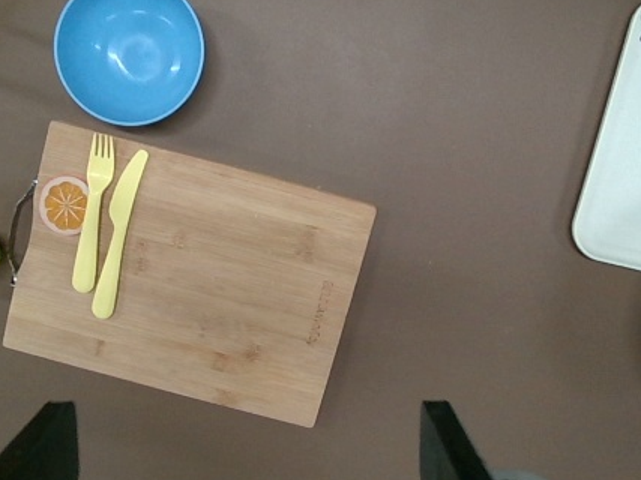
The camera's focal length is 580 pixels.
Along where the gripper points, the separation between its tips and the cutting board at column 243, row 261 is 41.0 centimetres.
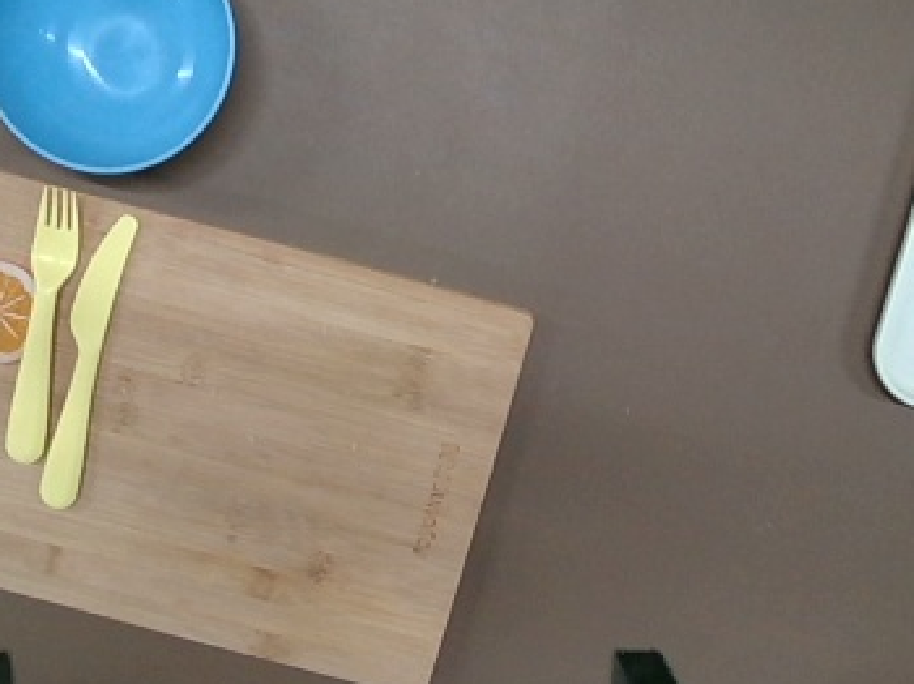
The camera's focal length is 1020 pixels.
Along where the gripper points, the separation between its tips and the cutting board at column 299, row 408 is 41.1 centimetres.
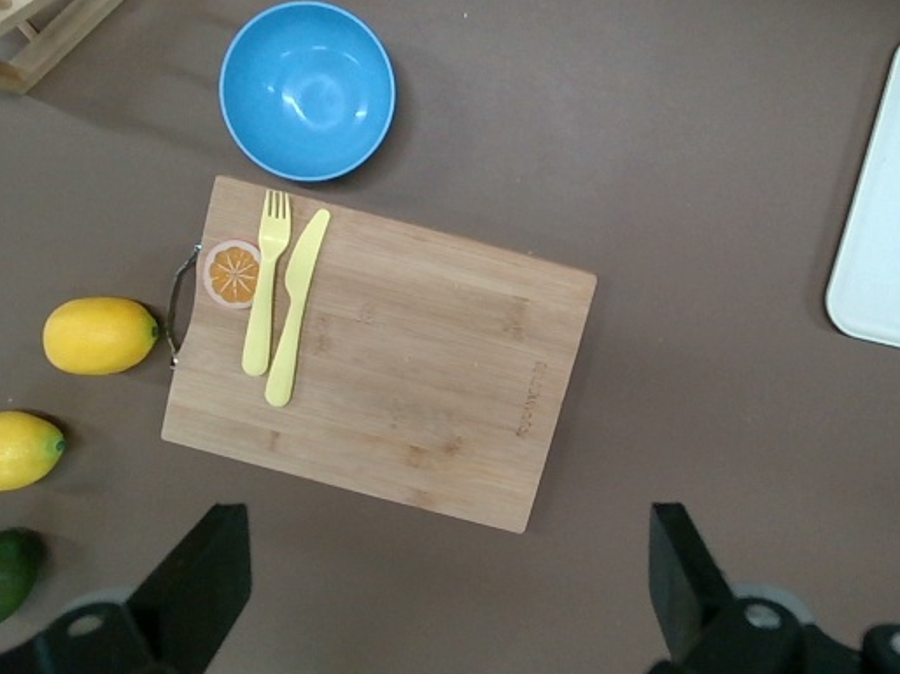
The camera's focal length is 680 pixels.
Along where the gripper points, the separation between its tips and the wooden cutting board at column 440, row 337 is 40.9 centimetres.
